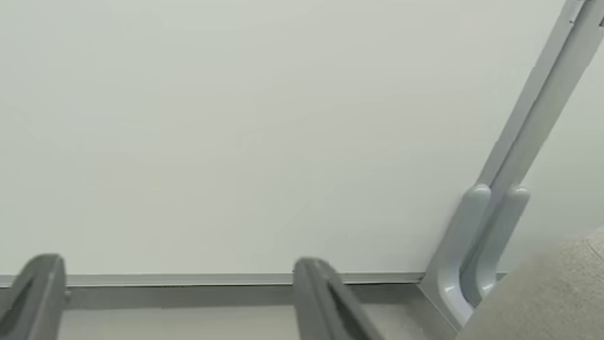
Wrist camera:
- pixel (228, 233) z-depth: 0.738m.
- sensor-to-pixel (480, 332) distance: 0.620m.
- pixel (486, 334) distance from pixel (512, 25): 0.364m.
